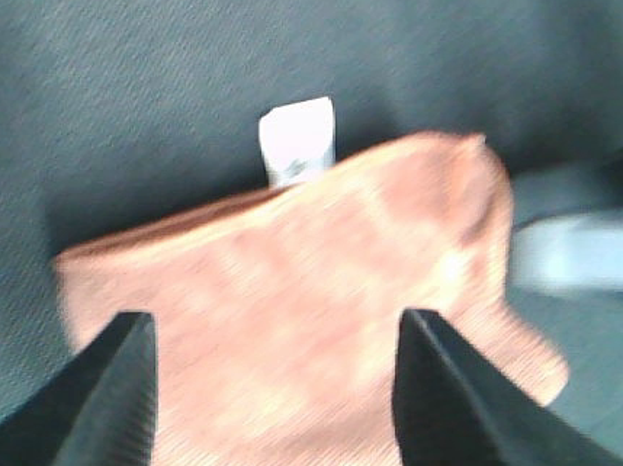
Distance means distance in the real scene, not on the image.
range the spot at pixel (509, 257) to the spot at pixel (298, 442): 12 cm.
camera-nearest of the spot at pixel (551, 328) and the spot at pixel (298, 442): The spot at pixel (298, 442).
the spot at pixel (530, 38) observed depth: 32 cm.
